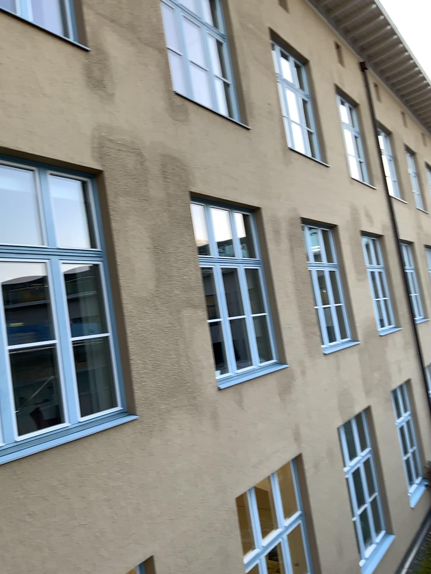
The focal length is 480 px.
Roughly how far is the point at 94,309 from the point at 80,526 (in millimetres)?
1914

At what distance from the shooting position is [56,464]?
3.86 m

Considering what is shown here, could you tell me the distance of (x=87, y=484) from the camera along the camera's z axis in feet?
13.3

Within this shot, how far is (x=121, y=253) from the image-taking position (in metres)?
4.86

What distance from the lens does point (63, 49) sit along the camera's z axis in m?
4.65

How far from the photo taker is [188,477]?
4957mm

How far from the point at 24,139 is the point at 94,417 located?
2.55 meters

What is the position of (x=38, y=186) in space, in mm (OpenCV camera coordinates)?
(-1602, -861, 4340)

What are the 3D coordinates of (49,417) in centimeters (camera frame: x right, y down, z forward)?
(-140, 115, 404)

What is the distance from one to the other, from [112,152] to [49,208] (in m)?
0.95

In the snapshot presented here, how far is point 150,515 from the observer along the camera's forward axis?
4523mm

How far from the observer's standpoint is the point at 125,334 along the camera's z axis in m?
4.78

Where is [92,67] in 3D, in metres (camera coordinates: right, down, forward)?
(-1.25, -2.18, 4.88)

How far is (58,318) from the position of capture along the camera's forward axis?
4.25m

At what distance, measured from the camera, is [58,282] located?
4.32 metres
